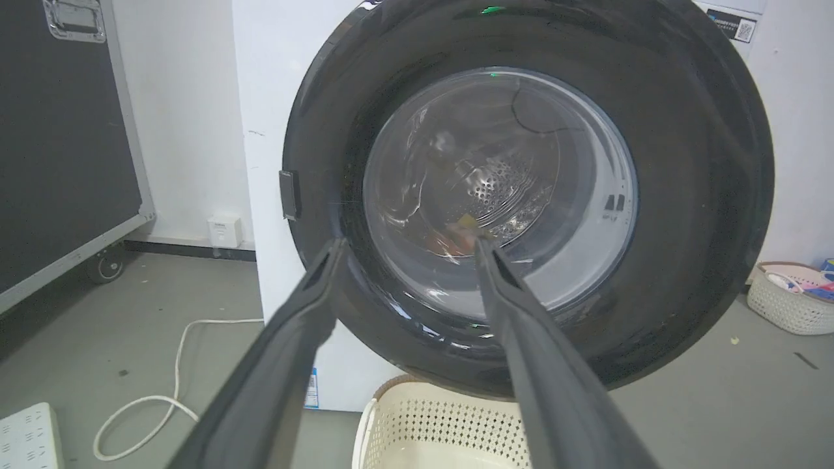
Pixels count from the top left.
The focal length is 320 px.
the small white box at (225, 233) physical width (millimeters) ... 110
the small white box at (225, 233) depth from viewpoint (millimeters) ... 1060
